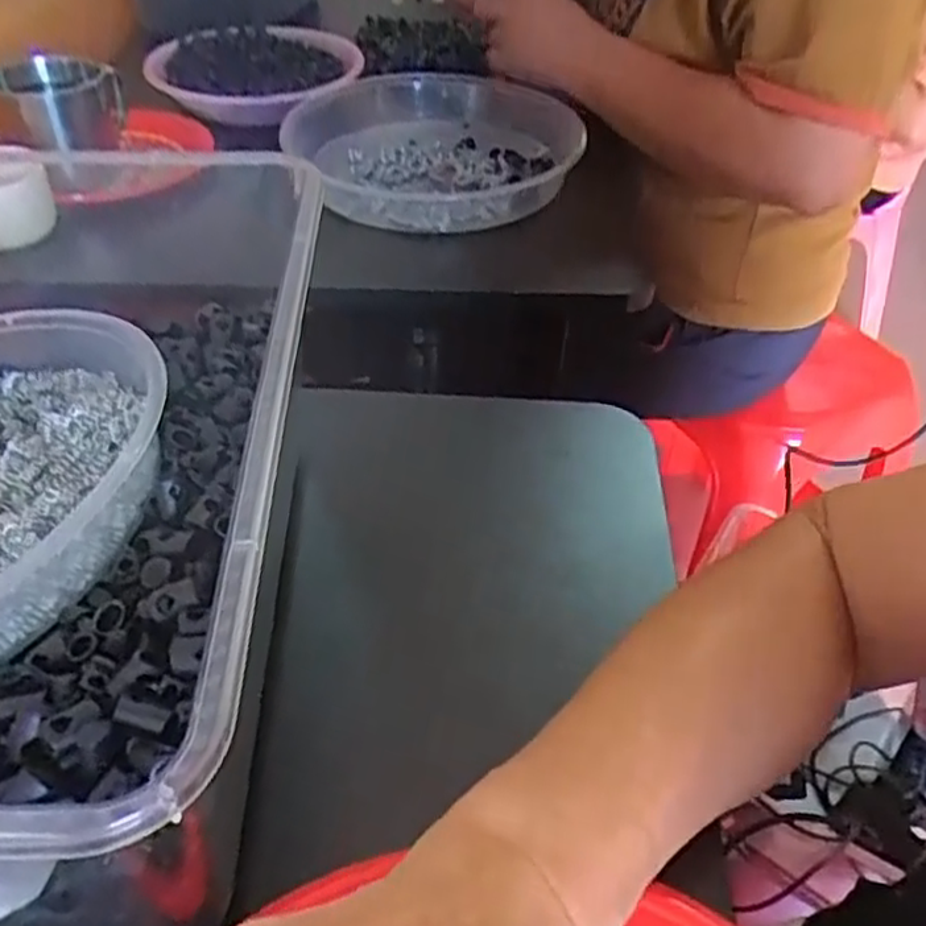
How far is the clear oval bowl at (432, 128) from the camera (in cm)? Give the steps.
Edge pixels: (278, 141), (588, 141)
Physical size ≈ 23.8 cm
Size in the image = 588 − 278 = 310 px
Focal length ≈ 850 px
Depth = focal length × physical size ÷ size in the image = 850 × 23.8 ÷ 310 = 65.3 cm
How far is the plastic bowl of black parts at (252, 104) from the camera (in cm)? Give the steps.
Edge pixels: (142, 73), (361, 73)
Physical size ≈ 18.8 cm
Size in the image = 361 − 142 = 219 px
Depth = focal length × physical size ÷ size in the image = 850 × 18.8 ÷ 219 = 73.0 cm
